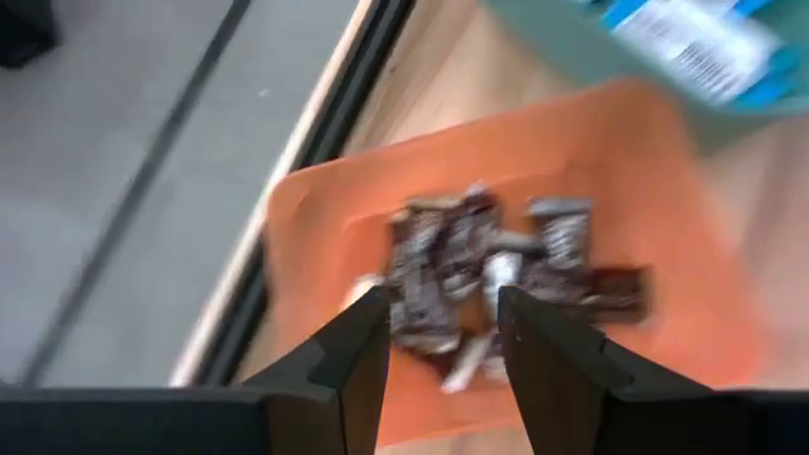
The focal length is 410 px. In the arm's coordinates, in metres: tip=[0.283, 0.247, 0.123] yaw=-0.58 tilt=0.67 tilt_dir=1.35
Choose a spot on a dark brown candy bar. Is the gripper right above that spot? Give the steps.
Dark brown candy bar: pixel (560, 214)
Where the gripper would land: (487, 324)
Gap right in the picture ≈ 0.042 m
Gap up in the picture ≈ 0.056 m
Picture right, in the arm's axes = (cos(yaw), sin(yaw)) = (cos(-0.58), sin(-0.58)) = (0.836, -0.548)
Picture up, in the arm's axes = (-sin(yaw), cos(yaw)) = (0.548, 0.836)
Move = gap right × picture right + gap up × picture up = 0.042 × (0.836, -0.548) + 0.056 × (0.548, 0.836) = (0.066, 0.024) m
New position = tip + move = (0.283, 0.247) + (0.066, 0.024) = (0.349, 0.271) m
Distance to move = √(0.066² + 0.024²) = 0.070 m
Lined up (within 0.02 m)? 0.070 ≥ 0.02, so no
